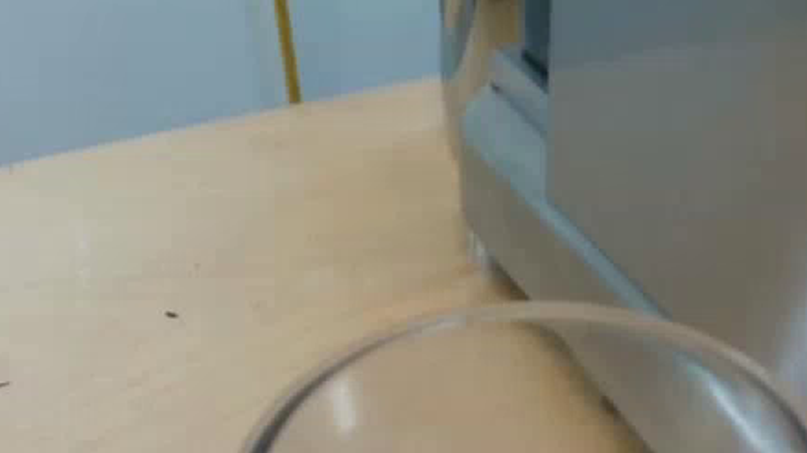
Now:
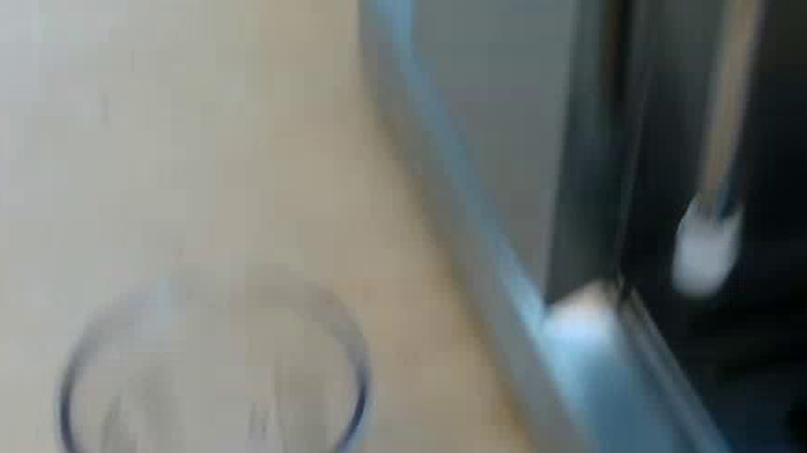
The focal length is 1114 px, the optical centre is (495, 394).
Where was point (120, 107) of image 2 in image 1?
[179, 293]
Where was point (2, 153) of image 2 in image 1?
[40, 359]
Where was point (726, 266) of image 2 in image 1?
out of view
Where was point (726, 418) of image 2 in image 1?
out of view
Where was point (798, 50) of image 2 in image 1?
out of view
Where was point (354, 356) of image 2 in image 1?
out of view
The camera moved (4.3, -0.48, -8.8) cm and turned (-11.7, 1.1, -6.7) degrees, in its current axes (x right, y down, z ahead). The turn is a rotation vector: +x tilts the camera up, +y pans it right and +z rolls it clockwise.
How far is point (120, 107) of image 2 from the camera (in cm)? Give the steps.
Same point in image 1: (179, 293)
Lens distortion: small
Corrected for the turn = (179, 293) rotated by (11.7, -1.1, 6.7) degrees = (170, 15)
Shift in y = 15 - 107 = -92 px
Pixels from centre = 15 - 394 = -379 px
Depth = (focal length * move down - pixels from centre * move ahead) / shift = (1114 * (-0.48) - (-379) * (-8.8)) / (-92) = (-534.72 - 3335.2) / (-92) = -3869.92 / (-92) = 42.1 cm
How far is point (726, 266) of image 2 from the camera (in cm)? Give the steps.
Same point in image 1: out of view, so can't triangulate
Depth by eye: about 25.8 cm
